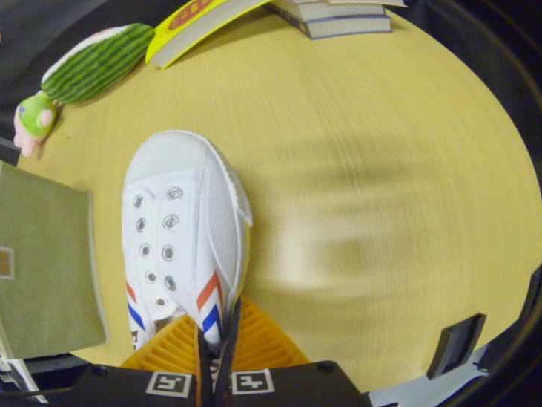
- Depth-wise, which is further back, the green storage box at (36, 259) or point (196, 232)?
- It's the green storage box at (36, 259).
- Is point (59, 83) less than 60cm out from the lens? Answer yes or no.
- Yes
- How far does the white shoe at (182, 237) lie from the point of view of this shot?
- Depth: 11.6cm.
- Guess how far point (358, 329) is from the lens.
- Maybe 18.5cm.
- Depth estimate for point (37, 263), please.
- Estimated at 16.8cm.
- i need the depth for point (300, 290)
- Depth: 20.7cm.
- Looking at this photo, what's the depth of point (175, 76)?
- Its depth is about 33.6cm.
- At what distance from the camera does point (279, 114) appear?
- Estimated at 26.6cm.
